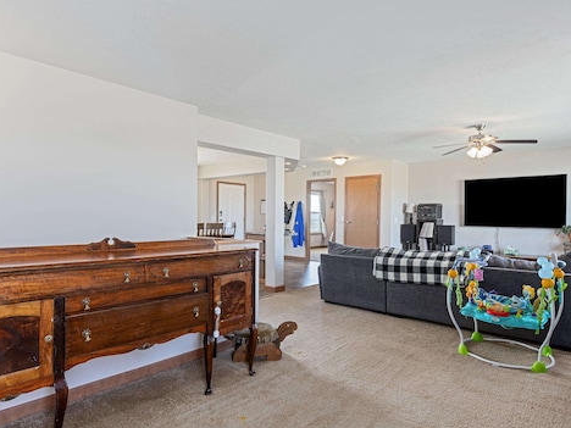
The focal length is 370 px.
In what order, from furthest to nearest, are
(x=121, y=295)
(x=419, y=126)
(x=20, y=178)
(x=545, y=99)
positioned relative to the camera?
(x=419, y=126)
(x=545, y=99)
(x=20, y=178)
(x=121, y=295)

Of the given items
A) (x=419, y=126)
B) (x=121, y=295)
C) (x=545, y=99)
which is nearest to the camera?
(x=121, y=295)

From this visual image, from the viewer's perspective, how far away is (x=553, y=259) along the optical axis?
321cm

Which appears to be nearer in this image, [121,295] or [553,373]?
[121,295]

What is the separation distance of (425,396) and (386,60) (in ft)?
7.79

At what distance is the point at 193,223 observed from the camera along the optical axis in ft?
12.1

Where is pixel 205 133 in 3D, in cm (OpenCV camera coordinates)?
(-93, -94, 434)

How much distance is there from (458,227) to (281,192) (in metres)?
4.38

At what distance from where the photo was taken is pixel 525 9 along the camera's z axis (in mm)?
2081

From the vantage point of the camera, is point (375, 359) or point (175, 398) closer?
point (175, 398)

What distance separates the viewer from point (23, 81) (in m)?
2.66

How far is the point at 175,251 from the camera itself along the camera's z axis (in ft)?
8.25

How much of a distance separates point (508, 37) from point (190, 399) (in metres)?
3.13

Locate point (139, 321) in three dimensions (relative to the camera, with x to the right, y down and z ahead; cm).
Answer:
(-84, 62, 212)

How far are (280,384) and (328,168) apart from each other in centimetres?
679

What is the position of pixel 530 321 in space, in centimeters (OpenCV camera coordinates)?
(187, 82, 279)

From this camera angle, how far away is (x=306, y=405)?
2280 millimetres

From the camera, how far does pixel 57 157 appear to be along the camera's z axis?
2.80 metres

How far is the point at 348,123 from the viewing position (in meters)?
4.73

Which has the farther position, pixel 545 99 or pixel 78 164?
pixel 545 99

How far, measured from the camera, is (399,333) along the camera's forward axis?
3664 millimetres

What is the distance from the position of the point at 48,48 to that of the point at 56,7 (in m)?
0.57

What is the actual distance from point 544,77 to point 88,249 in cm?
381
